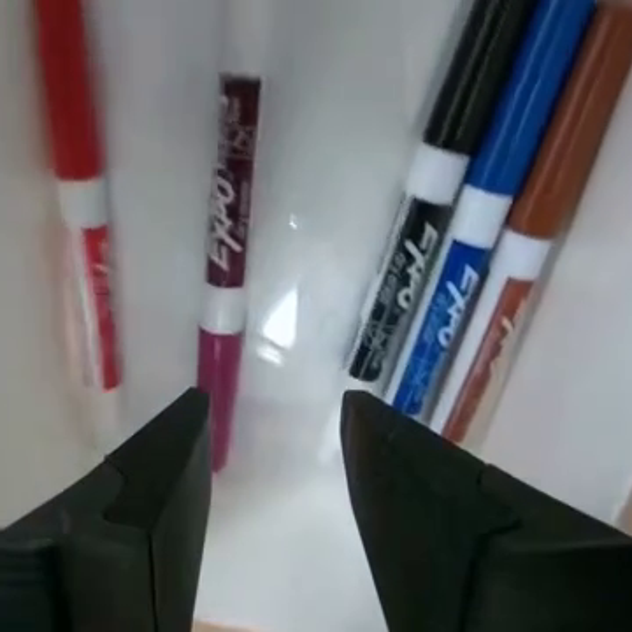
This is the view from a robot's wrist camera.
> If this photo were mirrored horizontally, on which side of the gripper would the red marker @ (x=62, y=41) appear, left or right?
right
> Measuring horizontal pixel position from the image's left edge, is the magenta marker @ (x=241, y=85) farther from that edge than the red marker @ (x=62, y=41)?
yes
